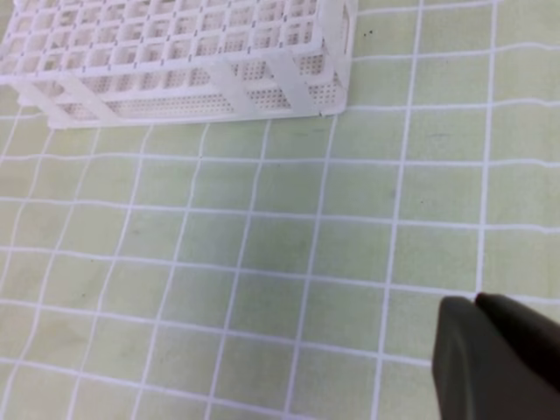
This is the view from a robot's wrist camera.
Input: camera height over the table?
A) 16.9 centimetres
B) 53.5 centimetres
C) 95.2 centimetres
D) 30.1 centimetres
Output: D
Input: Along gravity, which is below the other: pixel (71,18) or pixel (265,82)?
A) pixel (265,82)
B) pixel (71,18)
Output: A
